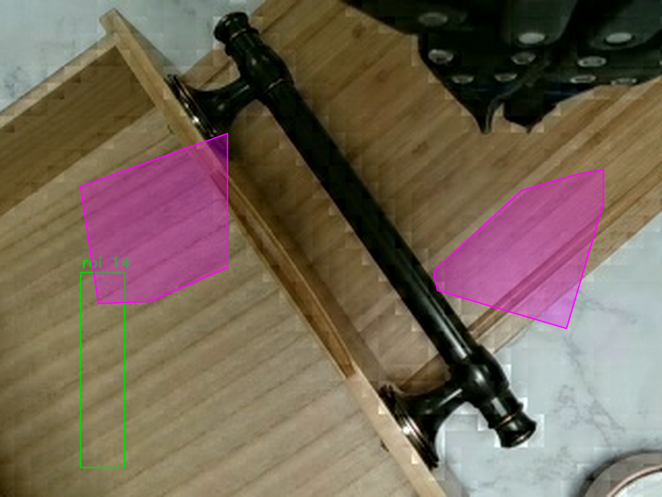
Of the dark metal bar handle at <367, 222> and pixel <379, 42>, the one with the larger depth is pixel <379, 42>.
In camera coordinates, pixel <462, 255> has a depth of 17.1 inches.
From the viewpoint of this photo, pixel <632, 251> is 16.8 inches away.
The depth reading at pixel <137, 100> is 17.8 inches.
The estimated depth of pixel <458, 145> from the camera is 17.4 inches.
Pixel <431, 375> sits 17.0 inches from the camera.
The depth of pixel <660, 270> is 16.7 inches.
